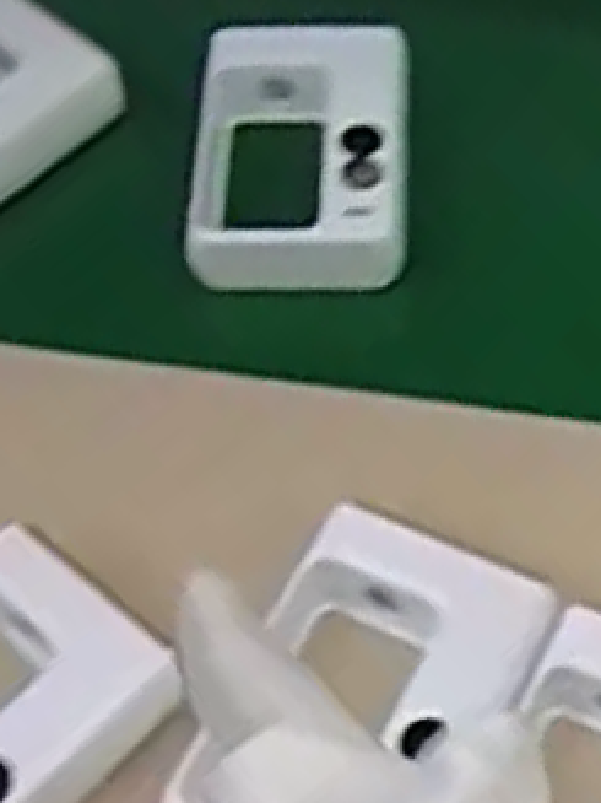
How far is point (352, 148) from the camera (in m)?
0.52
